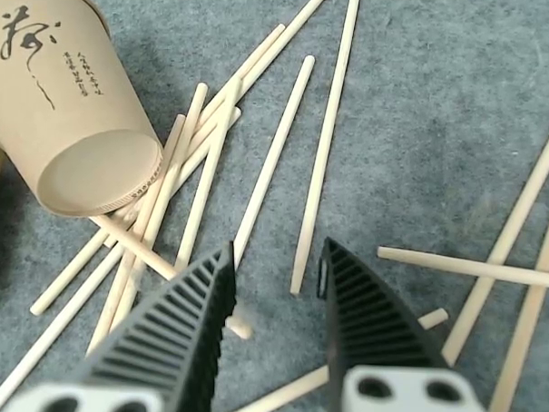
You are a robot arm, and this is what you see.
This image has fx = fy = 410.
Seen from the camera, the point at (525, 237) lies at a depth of 17 cm.
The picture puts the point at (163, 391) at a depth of 8 cm.
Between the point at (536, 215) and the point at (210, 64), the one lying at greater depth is the point at (210, 64).
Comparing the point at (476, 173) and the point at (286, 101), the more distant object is the point at (286, 101).
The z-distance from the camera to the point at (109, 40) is 20 cm.
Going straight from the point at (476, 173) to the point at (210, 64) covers 15 cm.
